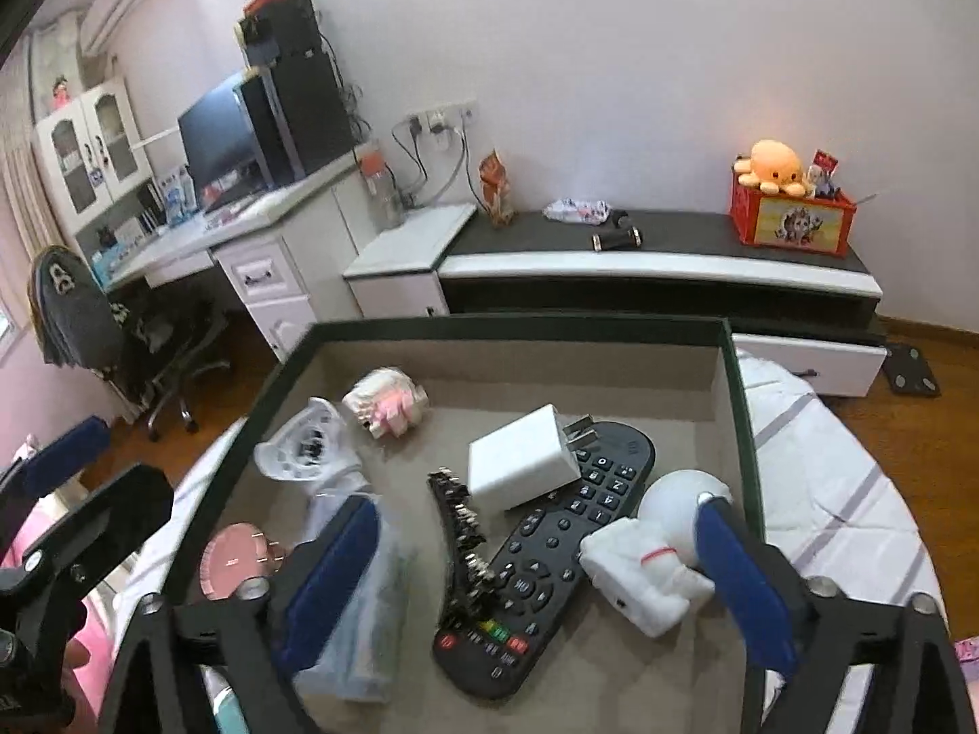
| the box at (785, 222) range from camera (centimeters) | 88 |
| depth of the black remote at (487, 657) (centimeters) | 15 |
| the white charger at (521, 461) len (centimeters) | 7 |
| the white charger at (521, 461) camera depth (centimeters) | 19 |
